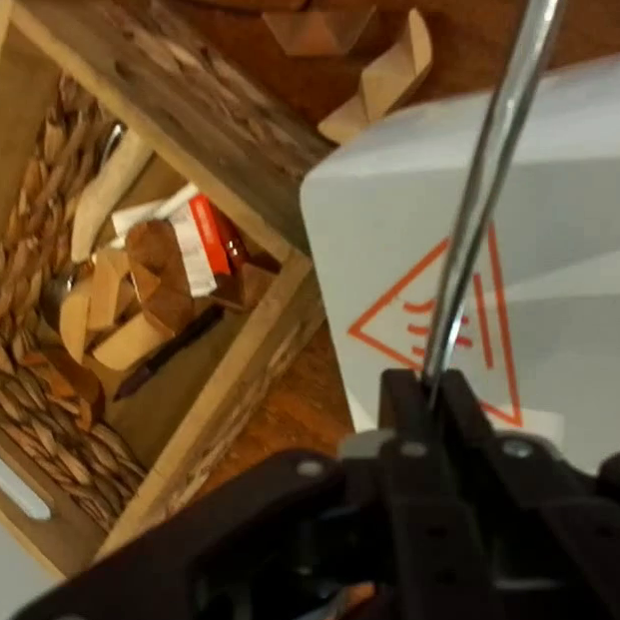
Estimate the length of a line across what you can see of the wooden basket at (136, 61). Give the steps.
Actual size: about 33.2 cm
Edge pixels: (42, 560), (195, 34)
Size in pixels = sqrt((195 - 42)^2 + (560 - 34)^2) = 548 px
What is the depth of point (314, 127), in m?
0.392
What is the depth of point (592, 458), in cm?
18.2
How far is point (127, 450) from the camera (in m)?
0.548
